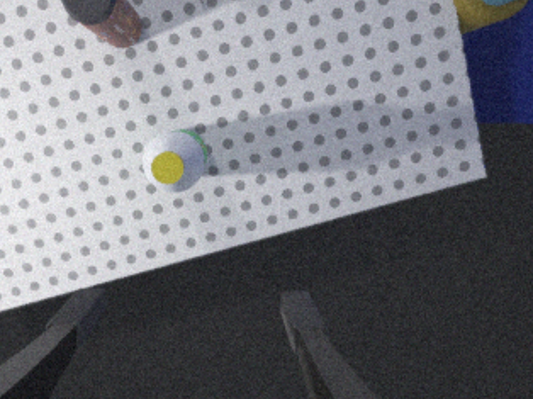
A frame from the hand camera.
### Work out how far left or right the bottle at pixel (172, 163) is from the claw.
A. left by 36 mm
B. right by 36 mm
A. left by 36 mm

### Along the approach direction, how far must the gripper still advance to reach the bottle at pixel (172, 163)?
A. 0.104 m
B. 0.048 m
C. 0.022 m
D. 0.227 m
D. 0.227 m

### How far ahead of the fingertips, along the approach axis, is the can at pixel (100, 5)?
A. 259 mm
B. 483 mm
A. 259 mm

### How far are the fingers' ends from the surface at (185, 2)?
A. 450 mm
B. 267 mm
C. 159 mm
A. 450 mm

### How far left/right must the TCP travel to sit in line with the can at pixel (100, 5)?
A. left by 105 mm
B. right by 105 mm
A. left by 105 mm

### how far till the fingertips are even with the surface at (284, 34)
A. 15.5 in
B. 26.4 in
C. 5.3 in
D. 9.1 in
A. 15.5 in

